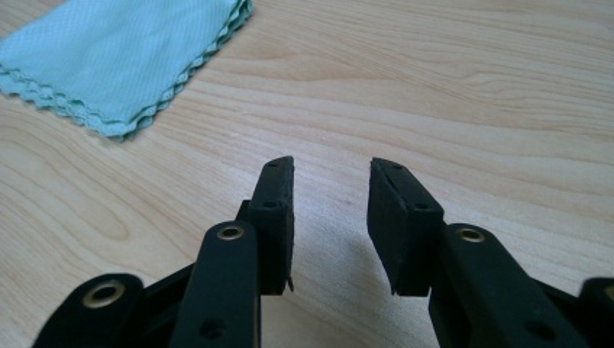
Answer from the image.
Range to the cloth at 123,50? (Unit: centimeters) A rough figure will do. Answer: 20
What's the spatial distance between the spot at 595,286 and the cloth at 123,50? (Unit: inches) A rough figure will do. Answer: 9
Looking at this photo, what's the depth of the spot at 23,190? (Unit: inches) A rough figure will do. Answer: 6
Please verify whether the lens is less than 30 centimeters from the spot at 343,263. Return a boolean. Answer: True
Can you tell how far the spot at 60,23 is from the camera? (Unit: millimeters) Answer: 207
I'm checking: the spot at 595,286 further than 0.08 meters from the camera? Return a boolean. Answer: False
